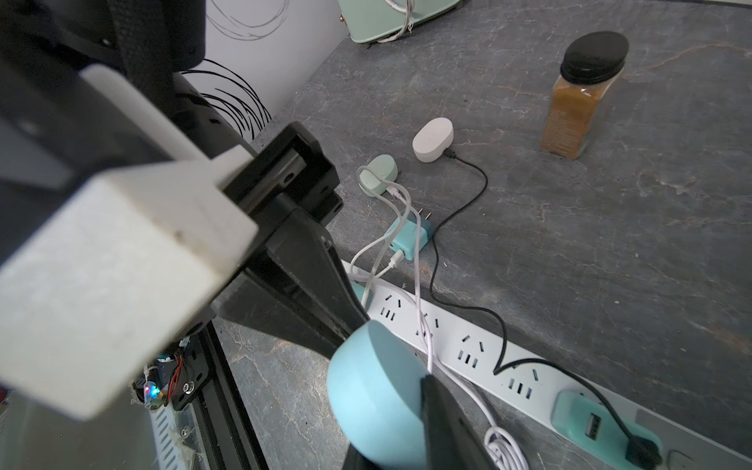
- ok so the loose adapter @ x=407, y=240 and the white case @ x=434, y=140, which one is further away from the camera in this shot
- The white case.
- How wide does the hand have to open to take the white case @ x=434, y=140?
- Around 4.9 centimetres.
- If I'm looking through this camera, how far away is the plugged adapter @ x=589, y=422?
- Around 19.8 centimetres.
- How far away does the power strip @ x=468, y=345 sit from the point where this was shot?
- Around 26.6 centimetres.
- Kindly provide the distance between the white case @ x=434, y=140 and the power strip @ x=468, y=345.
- Around 26.4 centimetres.
